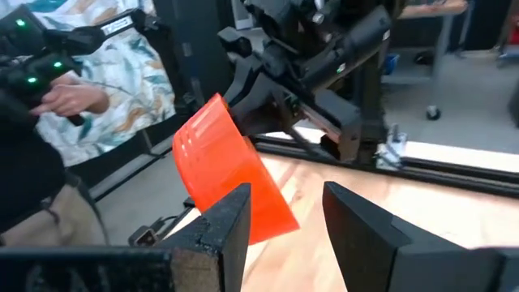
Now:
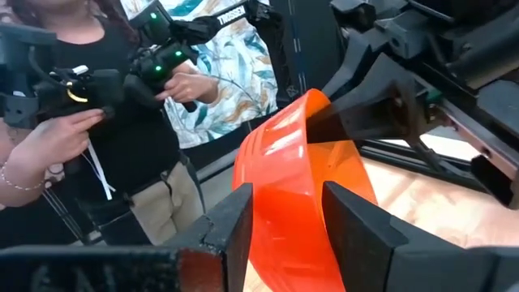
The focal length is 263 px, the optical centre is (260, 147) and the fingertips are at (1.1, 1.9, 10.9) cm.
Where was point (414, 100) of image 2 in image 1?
[284, 102]
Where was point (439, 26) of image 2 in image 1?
[291, 56]
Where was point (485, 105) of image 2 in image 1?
[319, 104]
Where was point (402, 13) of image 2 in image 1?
[269, 46]
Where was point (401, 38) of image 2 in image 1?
[271, 63]
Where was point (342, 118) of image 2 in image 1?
[239, 119]
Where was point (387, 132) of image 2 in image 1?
[270, 127]
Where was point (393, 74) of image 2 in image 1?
[269, 86]
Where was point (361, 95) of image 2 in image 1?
[250, 101]
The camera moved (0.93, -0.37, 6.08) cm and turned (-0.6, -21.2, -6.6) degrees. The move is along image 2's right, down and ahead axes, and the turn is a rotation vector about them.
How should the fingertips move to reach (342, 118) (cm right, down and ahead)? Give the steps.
In image 1: (239, 119)
Lens distortion: small
With the camera's turn undone = (239, 119) rotated by (0.6, 21.2, 6.6) degrees = (342, 118)
Disparity in x = 342 - 342 = 0 px, too small to triangulate
Estimated depth ≈ 17.1 cm
Right of the camera = (x - centre x) × depth / focal length = (342 - 260) × 17.1 / 263 = 5.3 cm
Down from the camera = (y - centre y) × depth / focal length = (118 - 147) × 17.1 / 263 = -1.9 cm
Offset = (right, down, depth) - fingertips = (5.3, -1.9, 17.1) - (1.1, 1.9, 10.9) = (4.2, -3.8, 6.2) cm
Between the fingers? no
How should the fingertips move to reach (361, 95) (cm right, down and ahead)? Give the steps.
In image 1: (250, 101)
Lens distortion: small
With the camera's turn undone = (250, 101) rotated by (0.6, 21.2, 6.6) degrees = (357, 100)
Disparity in y = 100 - 95 = 5 px, too small to triangulate
Estimated depth ≈ 16.7 cm
Right of the camera = (x - centre x) × depth / focal length = (361 - 260) × 16.7 / 263 = 6.4 cm
Down from the camera = (y - centre y) × depth / focal length = (95 - 147) × 16.7 / 263 = -3.3 cm
Offset = (right, down, depth) - fingertips = (6.4, -3.3, 16.7) - (1.1, 1.9, 10.9) = (5.3, -5.2, 5.8) cm
Between the fingers? no
